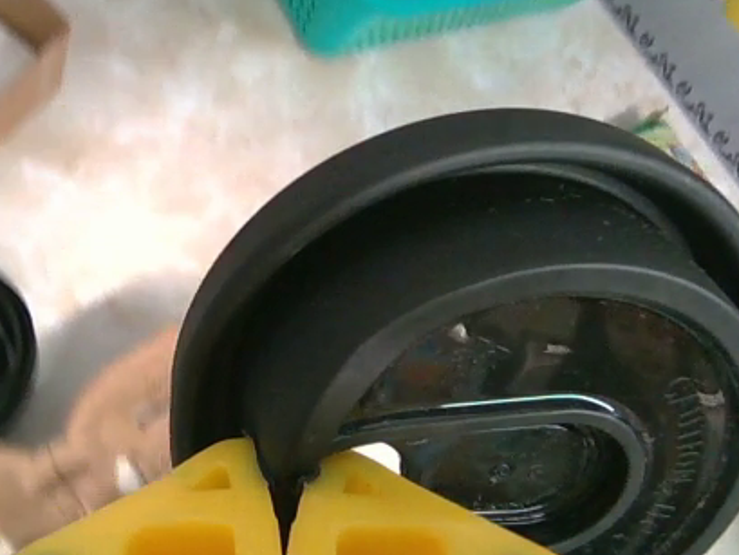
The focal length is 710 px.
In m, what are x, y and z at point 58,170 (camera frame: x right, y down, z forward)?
(-0.169, -0.058, 0.368)

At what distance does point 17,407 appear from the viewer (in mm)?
294

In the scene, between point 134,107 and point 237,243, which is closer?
point 237,243

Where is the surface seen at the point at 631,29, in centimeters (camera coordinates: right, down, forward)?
(26.2, -25.0, 73.3)

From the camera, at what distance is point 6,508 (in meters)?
0.29

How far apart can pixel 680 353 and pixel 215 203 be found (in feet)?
1.12

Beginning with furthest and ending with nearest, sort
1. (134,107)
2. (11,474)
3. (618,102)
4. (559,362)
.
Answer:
(618,102)
(134,107)
(11,474)
(559,362)

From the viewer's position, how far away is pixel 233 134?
0.43 metres

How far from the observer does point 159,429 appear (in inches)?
13.77

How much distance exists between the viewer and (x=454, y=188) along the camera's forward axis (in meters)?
0.09

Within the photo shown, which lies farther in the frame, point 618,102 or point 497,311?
point 618,102

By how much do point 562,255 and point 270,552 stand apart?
0.04 m

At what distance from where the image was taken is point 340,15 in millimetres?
412

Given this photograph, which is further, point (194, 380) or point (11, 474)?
point (11, 474)

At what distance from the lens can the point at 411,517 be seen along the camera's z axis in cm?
7.6

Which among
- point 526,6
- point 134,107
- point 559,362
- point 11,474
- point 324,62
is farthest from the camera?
point 526,6

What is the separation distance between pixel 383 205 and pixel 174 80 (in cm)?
37.0

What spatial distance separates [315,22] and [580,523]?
0.39m

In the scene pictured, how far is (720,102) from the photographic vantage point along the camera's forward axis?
0.71 metres

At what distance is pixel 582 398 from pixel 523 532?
0.03m

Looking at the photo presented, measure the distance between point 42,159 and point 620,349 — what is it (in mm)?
350

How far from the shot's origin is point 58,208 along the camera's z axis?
362 millimetres

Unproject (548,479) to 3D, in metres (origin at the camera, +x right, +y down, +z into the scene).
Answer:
(0.025, 0.028, 0.106)
